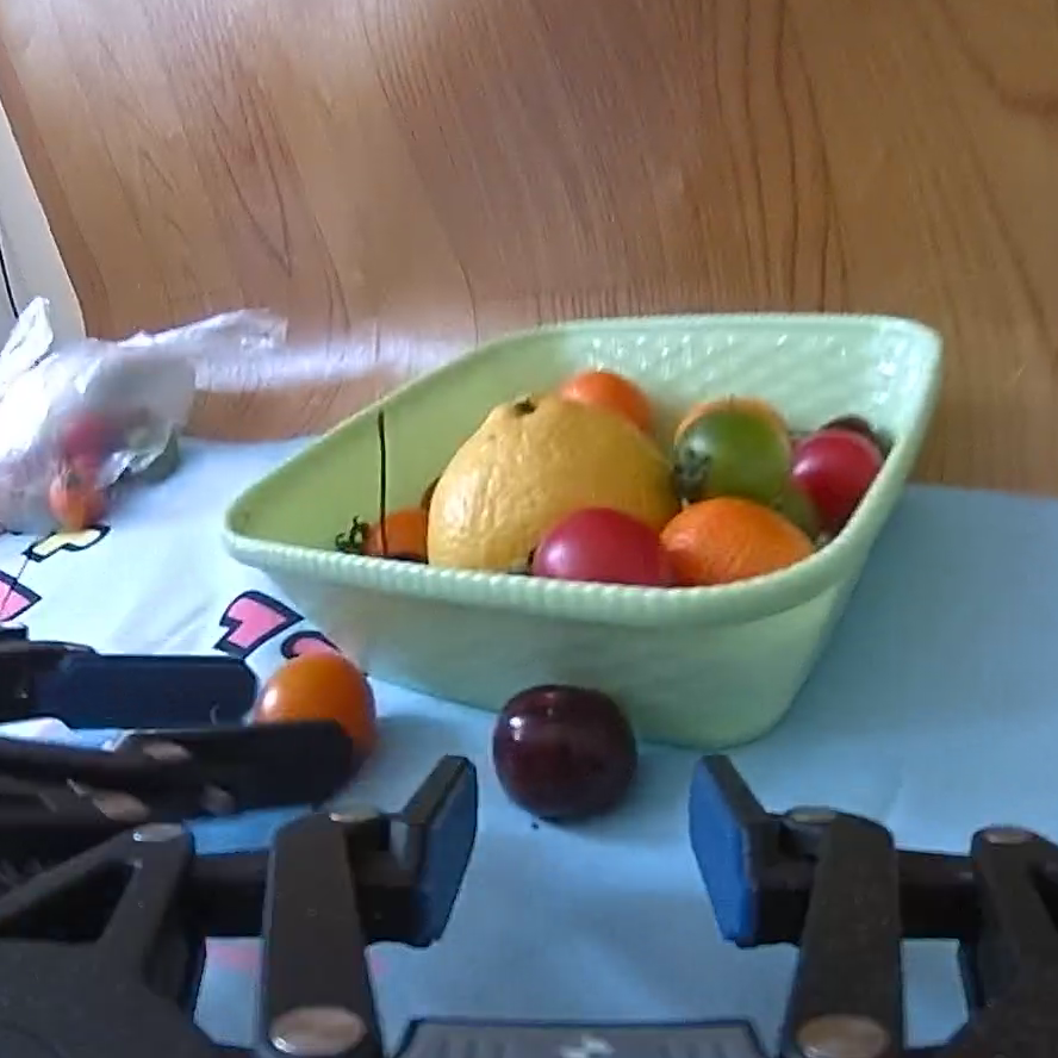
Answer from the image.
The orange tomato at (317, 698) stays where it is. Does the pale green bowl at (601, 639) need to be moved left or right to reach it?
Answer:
Left
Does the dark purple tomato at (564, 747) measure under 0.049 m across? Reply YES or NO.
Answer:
YES
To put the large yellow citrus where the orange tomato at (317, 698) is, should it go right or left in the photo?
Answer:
Left
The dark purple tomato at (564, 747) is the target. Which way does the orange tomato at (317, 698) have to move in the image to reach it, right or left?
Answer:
Right
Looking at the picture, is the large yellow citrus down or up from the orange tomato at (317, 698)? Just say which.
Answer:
Up
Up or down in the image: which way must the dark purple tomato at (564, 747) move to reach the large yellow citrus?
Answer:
Up
